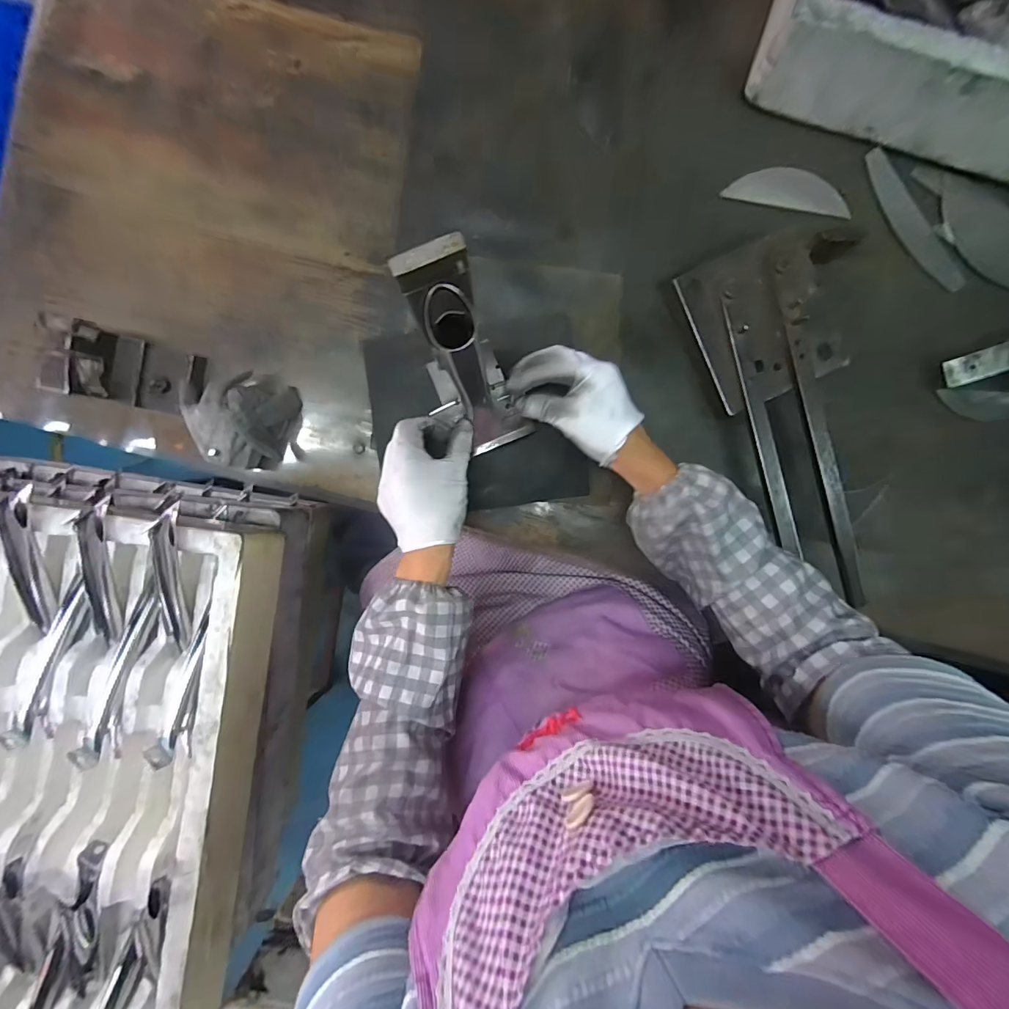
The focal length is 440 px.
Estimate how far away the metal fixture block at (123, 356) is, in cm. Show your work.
Endpoints: (46, 351), (204, 387)
True span ≈ 14.9 cm
Apparent span = √((204 - 46)² + (387 - 351)²) = 162 px
Distance from the camera = focal length × true span / apparent span = 440 × 14.9 / 162 = 40.5 cm
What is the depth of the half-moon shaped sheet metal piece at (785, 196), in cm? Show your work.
Endpoints: (720, 191), (851, 213)
True span ≈ 12.6 cm
Apparent span = √((851 - 720)² + (213 - 191)²) = 133 px
Distance from the camera = focal length × true span / apparent span = 440 × 12.6 / 133 = 41.7 cm
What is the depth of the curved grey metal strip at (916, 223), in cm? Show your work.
Endpoints: (865, 155), (958, 291)
True span ≈ 15.8 cm
Apparent span = √((958 - 865)² + (291 - 155)²) = 165 px
Distance from the camera = focal length × true span / apparent span = 440 × 15.8 / 165 = 42.1 cm
